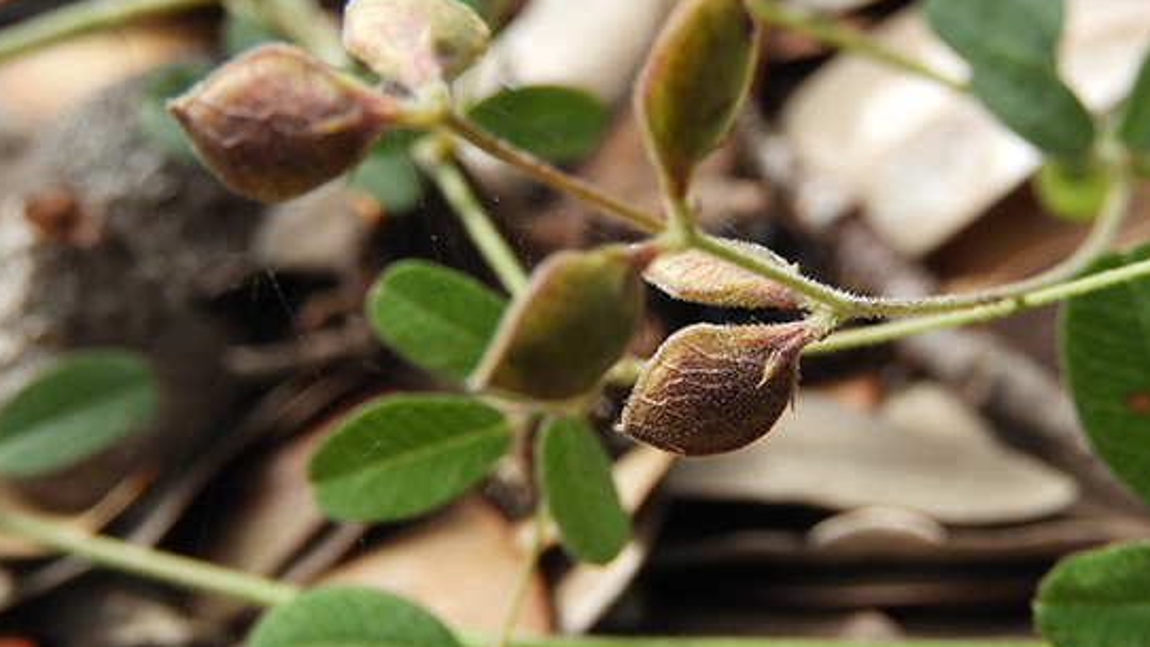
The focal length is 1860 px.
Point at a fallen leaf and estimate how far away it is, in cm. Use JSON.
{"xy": [883, 465], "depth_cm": 8.5}
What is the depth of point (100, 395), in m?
0.083
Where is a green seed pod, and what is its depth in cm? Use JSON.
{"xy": [697, 79], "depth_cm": 5.1}
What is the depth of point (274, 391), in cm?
9.0
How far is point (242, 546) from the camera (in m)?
0.083
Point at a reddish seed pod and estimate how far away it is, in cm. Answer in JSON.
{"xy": [281, 121], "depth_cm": 5.1}
